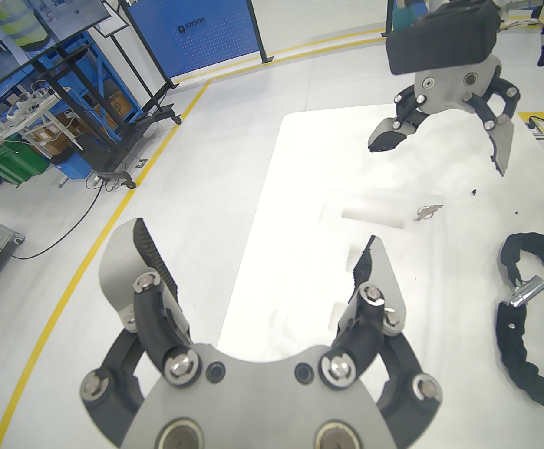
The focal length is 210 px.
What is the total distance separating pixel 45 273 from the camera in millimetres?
1485

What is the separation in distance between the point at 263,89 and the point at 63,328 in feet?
8.75

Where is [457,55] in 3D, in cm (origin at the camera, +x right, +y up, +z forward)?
(12.7, 11.5, 13.3)

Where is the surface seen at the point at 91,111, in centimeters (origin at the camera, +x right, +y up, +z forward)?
(-188.8, 118.7, 198.5)

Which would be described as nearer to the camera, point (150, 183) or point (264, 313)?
point (264, 313)

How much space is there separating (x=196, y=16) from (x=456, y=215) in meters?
3.44

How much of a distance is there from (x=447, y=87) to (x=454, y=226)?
249 millimetres

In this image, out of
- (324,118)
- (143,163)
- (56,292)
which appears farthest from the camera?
(143,163)

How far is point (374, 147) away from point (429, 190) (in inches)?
8.23

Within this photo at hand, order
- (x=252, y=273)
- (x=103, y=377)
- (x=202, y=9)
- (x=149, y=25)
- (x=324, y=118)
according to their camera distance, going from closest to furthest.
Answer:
(x=103, y=377)
(x=252, y=273)
(x=324, y=118)
(x=202, y=9)
(x=149, y=25)

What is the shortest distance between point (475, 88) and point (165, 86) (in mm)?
3960

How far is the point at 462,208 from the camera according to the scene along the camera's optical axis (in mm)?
370

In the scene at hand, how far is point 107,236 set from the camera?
1.52 m

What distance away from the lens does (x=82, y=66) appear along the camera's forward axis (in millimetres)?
1860

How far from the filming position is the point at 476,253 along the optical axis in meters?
0.32

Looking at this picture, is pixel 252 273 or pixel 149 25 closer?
pixel 252 273

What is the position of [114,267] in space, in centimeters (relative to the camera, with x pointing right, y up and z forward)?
(-6.6, -1.8, 8.2)

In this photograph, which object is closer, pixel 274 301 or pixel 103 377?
pixel 103 377

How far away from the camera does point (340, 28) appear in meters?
2.37

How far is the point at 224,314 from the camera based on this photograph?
970 mm

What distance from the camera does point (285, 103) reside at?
1.93m

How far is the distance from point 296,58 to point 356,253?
9.725ft

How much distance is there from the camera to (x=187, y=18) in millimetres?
2373
